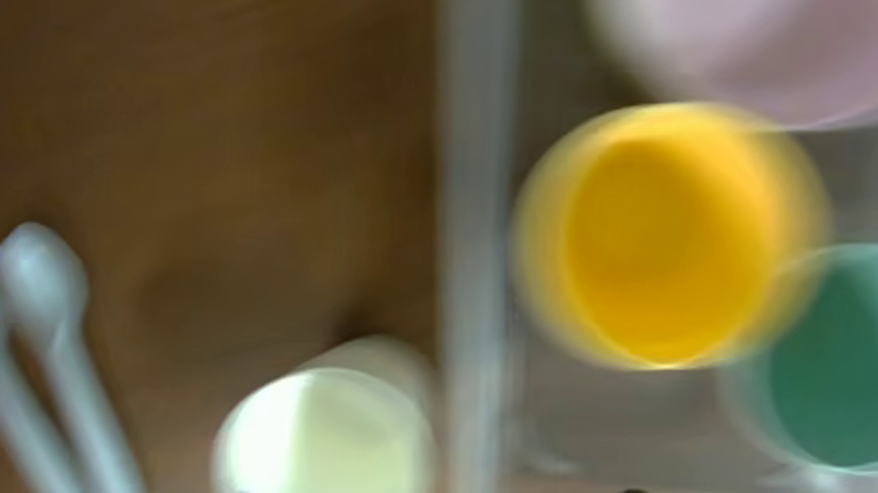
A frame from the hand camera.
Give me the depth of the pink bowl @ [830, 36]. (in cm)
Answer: 22.4
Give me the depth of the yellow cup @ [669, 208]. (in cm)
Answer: 19.5
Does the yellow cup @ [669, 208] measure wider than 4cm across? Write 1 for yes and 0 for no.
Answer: 1
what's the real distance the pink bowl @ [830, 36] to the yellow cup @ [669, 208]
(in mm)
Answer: 99
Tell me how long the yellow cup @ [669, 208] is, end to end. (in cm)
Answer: 13.5
